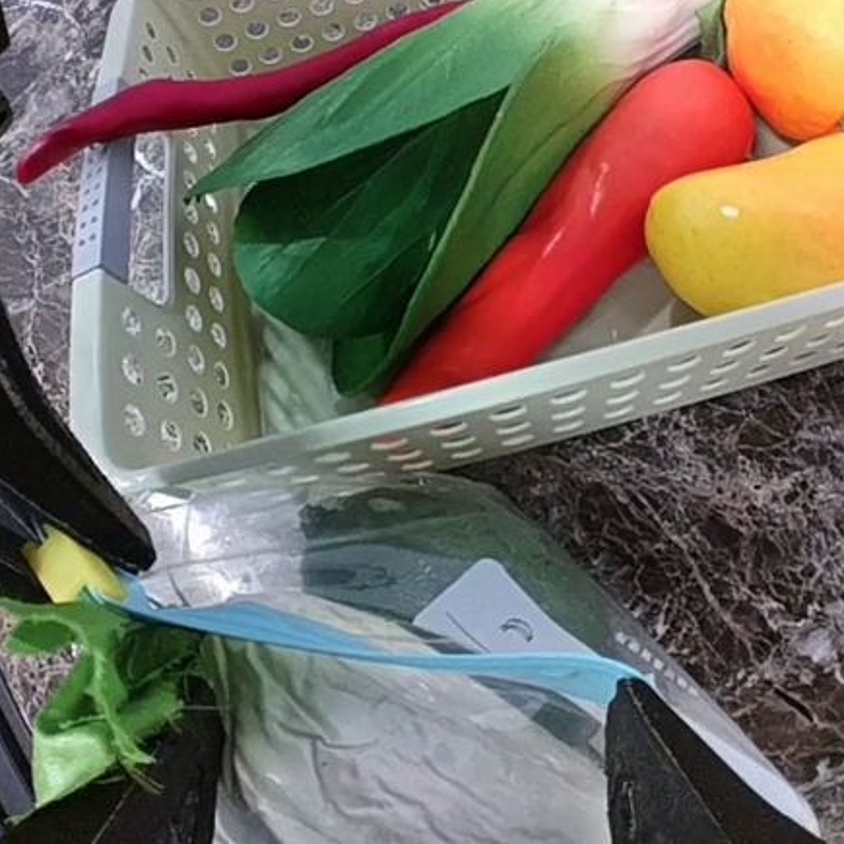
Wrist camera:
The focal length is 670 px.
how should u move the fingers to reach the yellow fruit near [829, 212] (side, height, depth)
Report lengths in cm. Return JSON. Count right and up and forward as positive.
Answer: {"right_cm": 11.0, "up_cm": 6.3, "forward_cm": 9.3}
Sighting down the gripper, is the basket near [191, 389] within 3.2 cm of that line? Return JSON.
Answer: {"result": false}
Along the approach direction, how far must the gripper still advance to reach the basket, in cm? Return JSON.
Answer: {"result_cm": 11.5}
